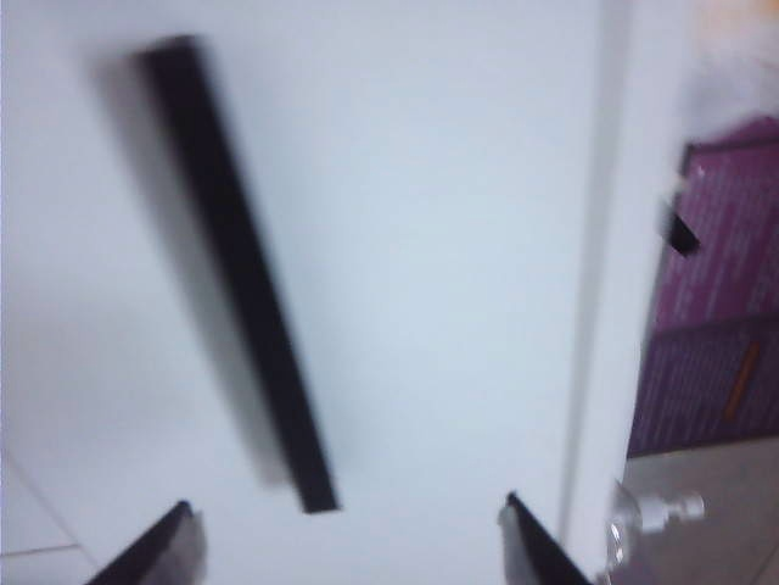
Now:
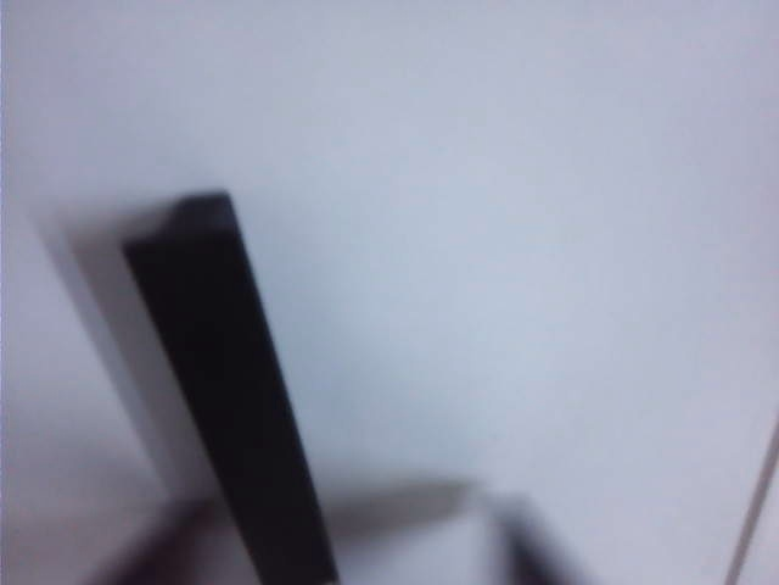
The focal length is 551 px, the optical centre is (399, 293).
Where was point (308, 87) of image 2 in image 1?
out of view
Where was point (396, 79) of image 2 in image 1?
out of view
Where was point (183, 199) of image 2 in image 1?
[162, 40]
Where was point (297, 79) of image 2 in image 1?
out of view
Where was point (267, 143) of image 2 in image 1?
[220, 0]
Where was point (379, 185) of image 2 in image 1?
[301, 36]
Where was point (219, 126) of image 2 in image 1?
out of view
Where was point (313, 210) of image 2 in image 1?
[255, 53]
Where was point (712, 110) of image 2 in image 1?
out of view
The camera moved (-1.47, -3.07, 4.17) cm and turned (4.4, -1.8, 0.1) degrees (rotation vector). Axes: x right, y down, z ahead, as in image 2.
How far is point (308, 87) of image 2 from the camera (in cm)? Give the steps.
In image 1: out of view, so can't triangulate
Depth by eye ≈ 7.9 cm
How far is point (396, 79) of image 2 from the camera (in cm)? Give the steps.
In image 1: out of view, so can't triangulate
Depth by eye ≈ 7.9 cm
